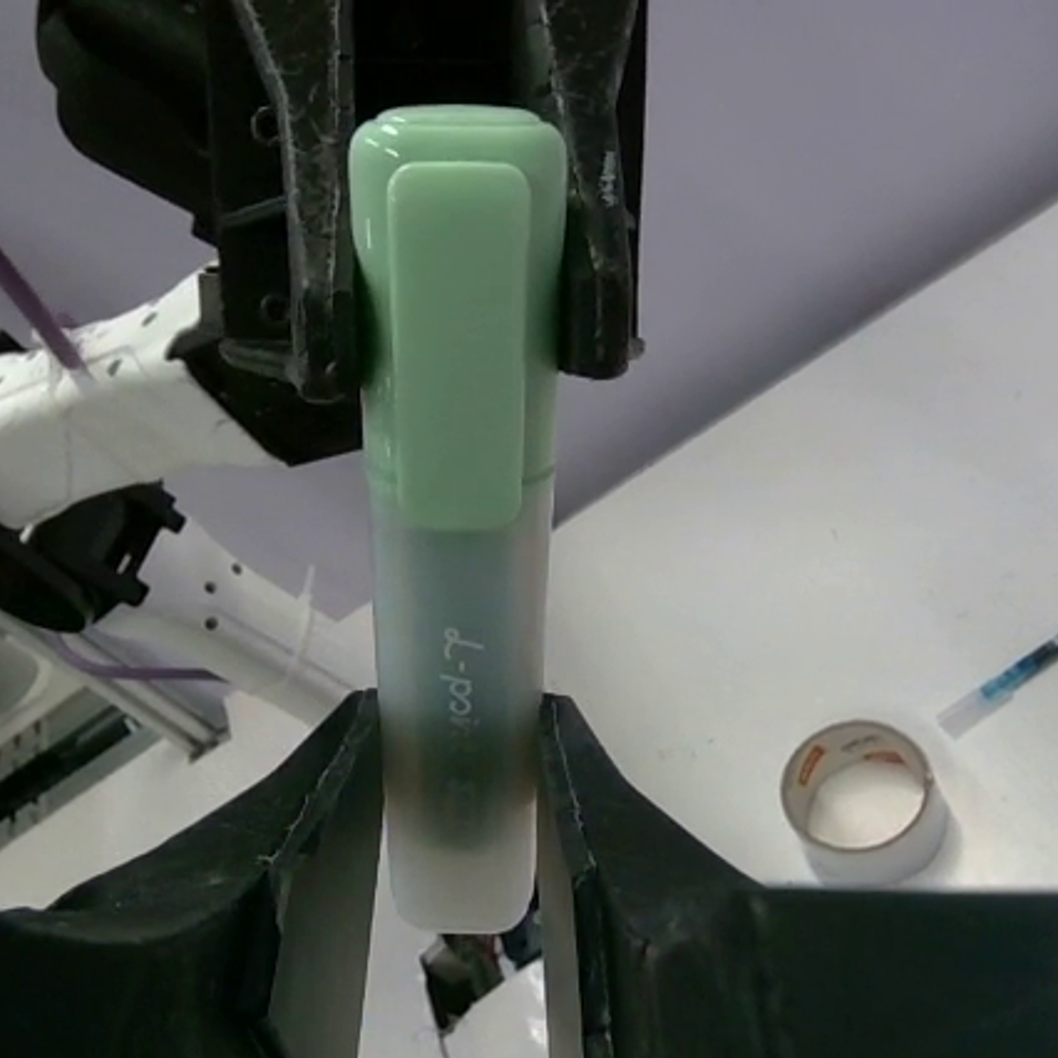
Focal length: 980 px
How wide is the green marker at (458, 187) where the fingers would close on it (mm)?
Around 23 millimeters across.
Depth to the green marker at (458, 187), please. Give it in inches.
Its depth is about 4 inches.
